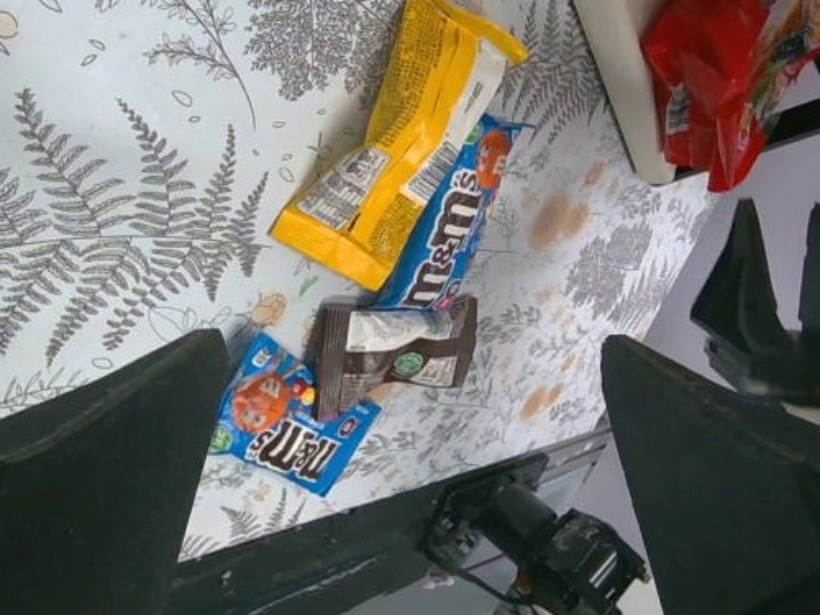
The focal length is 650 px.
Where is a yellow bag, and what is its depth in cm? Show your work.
Position in the image: (358, 212)
Edges: (318, 261), (472, 15)
Size in the image = √((472 - 318)² + (261 - 15)²) = 290 px
Real size ≈ 12.9 cm
Distance from the camera = focal length · real size / size in the image = 650 · 12.9 / 290 = 28.9 cm
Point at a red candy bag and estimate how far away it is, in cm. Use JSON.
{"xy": [748, 22], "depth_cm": 34.7}
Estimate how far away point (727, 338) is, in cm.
35.7
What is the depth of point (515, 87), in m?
0.362
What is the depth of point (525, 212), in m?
0.435
